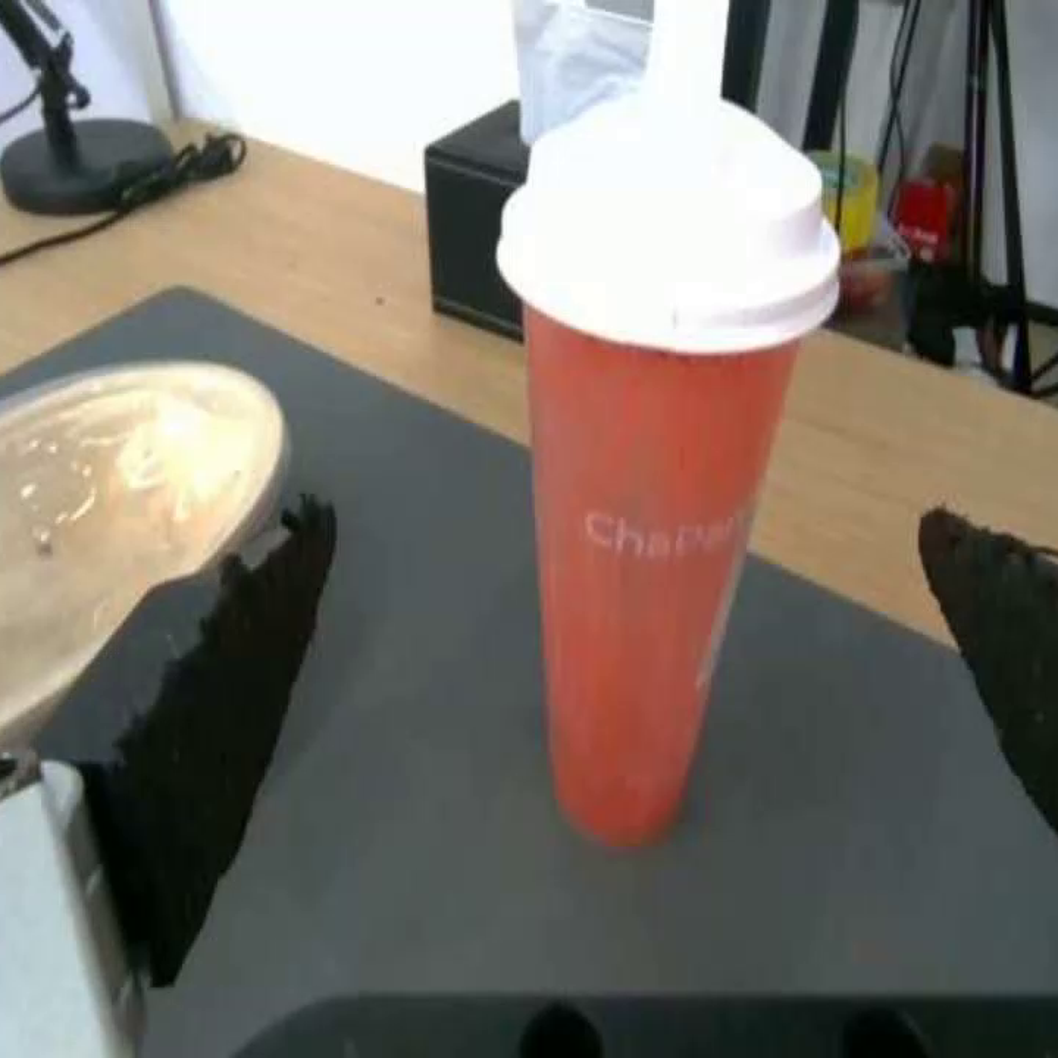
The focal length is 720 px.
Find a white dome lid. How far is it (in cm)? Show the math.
Position in the image: (666, 225)
Opposite edges: (659, 348), (687, 107)
Apparent size = √((687 - 659)² + (348 - 107)²) = 243 px
Actual size ≈ 5.4 cm
Depth = focal length · actual size / apparent size = 720 · 5.4 / 243 = 16.0 cm
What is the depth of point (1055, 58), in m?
2.248
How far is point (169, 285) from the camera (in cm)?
57.1
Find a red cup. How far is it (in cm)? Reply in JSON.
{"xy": [651, 438], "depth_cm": 17.5}
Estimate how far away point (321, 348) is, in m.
0.518
